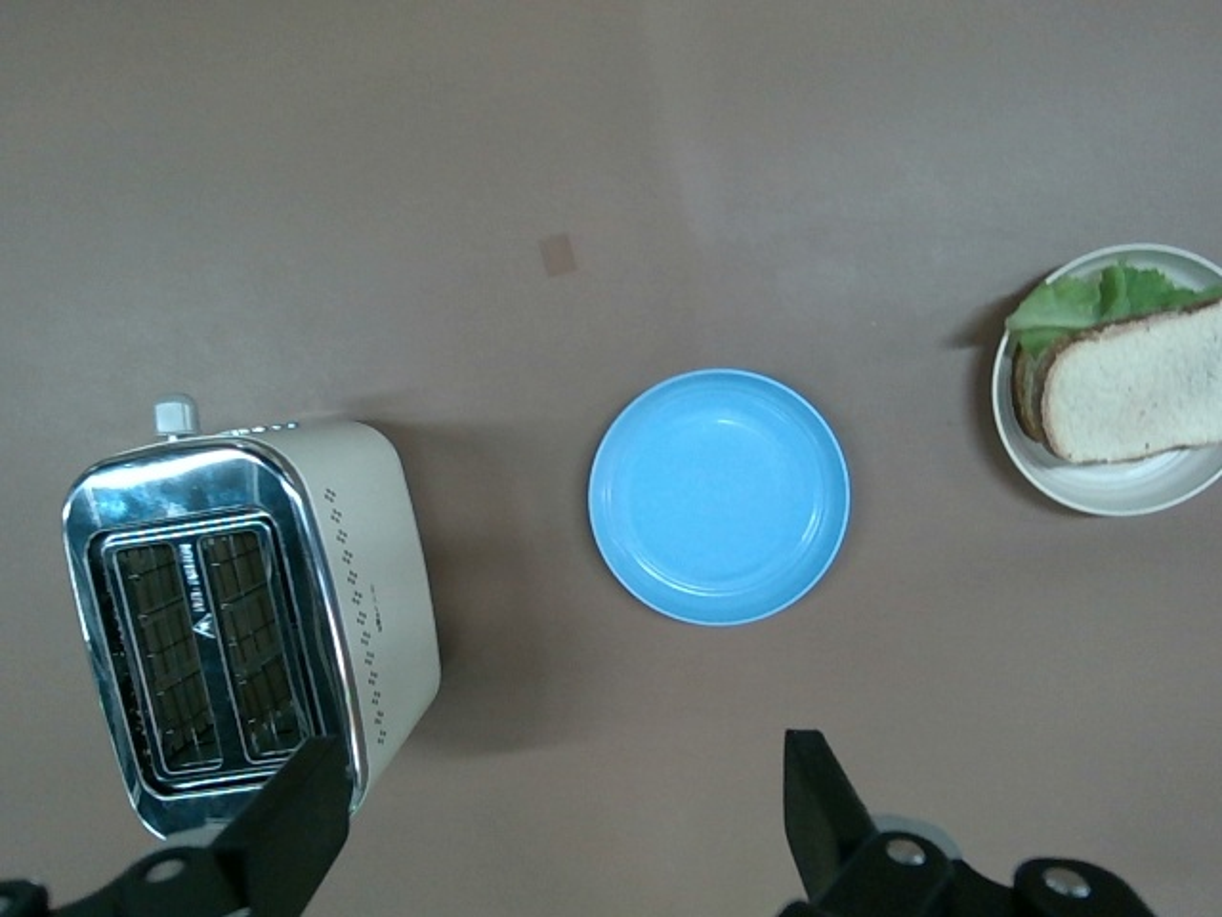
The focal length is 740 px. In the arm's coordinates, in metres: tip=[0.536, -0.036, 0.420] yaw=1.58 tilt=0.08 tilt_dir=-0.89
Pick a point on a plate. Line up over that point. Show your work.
Plate: at (718, 476)
Spot straight below the gripper: (636, 473)
Offset right in the image ≈ 0.065 m
Offset up in the image ≈ -0.004 m
Image right, in the arm's axes = (cos(yaw), sin(yaw)) = (cos(1.58), sin(1.58)) = (-0.009, 1.000)
Image up, in the arm's axes = (-sin(yaw), cos(yaw)) = (-1.000, -0.009)
Move = offset right × image right + offset up × image up = 0.065 × (-0.009, 1.000) + (-0.004) × (-1.000, -0.009) = (0.003, 0.065) m
New position = tip + move = (0.536, -0.036) + (0.003, 0.065) = (0.539, 0.029) m
Length of the move = √(0.003² + 0.065²) = 0.065 m
Lined up before moving (within 0.02 m)? 0.065 ≥ 0.02, so no
